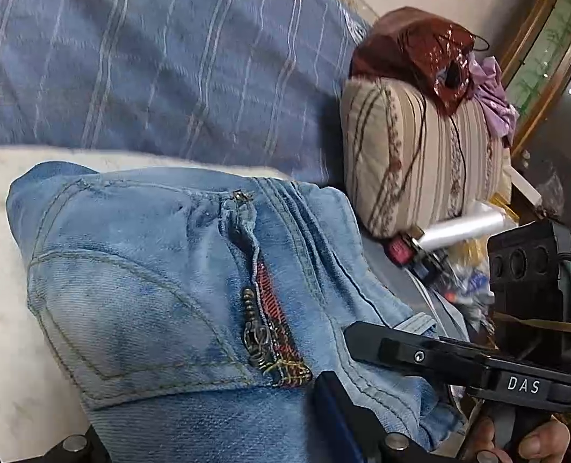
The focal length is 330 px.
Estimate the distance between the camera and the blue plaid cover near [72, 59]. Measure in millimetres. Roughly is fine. 291
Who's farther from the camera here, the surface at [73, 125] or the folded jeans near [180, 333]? surface at [73, 125]
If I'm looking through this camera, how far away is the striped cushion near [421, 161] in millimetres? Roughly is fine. 613
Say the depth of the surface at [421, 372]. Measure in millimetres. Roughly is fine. 142
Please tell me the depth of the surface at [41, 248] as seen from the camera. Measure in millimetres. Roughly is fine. 106
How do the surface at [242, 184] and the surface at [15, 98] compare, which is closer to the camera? surface at [242, 184]
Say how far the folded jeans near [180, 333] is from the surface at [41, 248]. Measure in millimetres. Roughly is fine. 70
